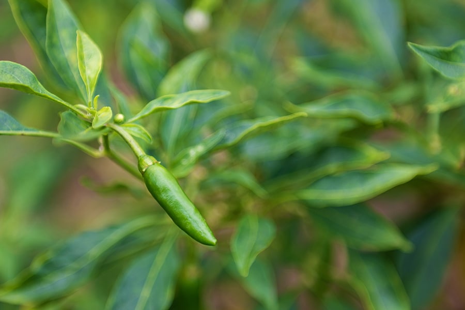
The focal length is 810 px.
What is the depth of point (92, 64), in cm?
36.3
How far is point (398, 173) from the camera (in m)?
0.445
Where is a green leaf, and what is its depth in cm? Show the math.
Pixel: (359, 184)
Endpoints: (291, 194), (436, 167)
Size in the image = sqrt((436 - 291)**2 + (194 - 167)**2) = 147 px
Physical size ~ 8.3 cm
Depth = focal length * physical size / size in the image = 810 * 8.3 / 147 = 45.7 cm
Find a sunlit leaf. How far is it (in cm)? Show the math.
Pixel: (88, 61)
Endpoints: (84, 32), (91, 101)
Size in the image = sqrt((91 - 84)**2 + (101 - 32)**2) = 69 px
Physical size ~ 3.1 cm
Depth = focal length * physical size / size in the image = 810 * 3.1 / 69 = 36.4 cm
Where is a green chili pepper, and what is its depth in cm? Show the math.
Pixel: (174, 200)
Endpoints: (139, 157), (211, 245)
Size in the image = sqrt((211 - 139)**2 + (245 - 157)**2) = 114 px
Physical size ~ 4.6 cm
Depth = focal length * physical size / size in the image = 810 * 4.6 / 114 = 32.7 cm
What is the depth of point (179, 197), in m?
0.330
